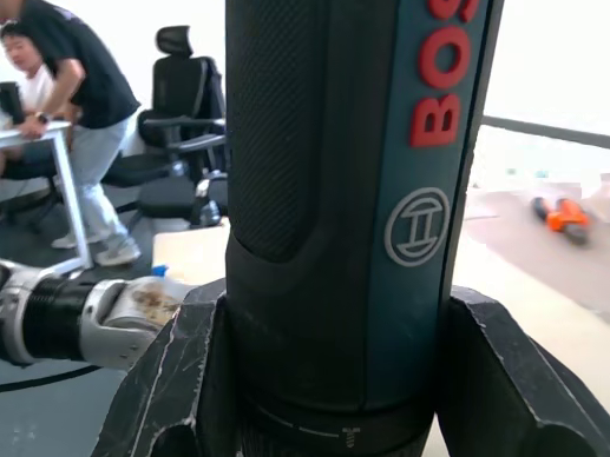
* **point 280,333 depth from viewpoint:** 68 mm
* **greater camera distance (point 511,411, point 162,245):** point 162,245
* **depth to point 52,335:** 292 mm
* **depth to point 251,309:** 70 mm
* **measured depth of point 244,269:** 69 mm
* **3D distance between point 251,309 and point 162,245:** 571 mm
